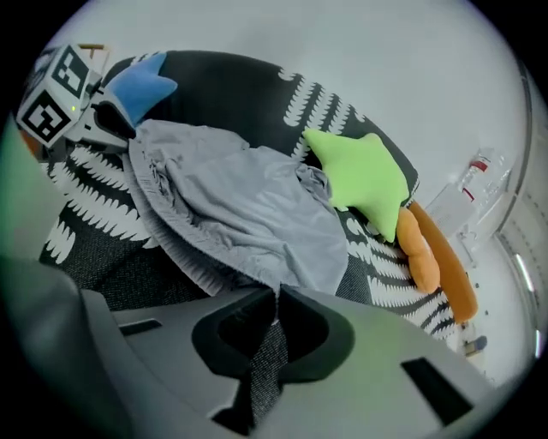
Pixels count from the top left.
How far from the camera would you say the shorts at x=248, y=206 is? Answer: It's roughly 17 cm from the lens.
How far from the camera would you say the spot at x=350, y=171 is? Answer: It's roughly 27 cm from the lens.
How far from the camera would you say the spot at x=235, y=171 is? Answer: It's roughly 23 cm from the lens.
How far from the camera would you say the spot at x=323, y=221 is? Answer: It's roughly 20 cm from the lens.
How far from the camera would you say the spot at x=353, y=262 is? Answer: It's roughly 16 cm from the lens.
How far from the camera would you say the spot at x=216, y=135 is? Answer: It's roughly 29 cm from the lens.
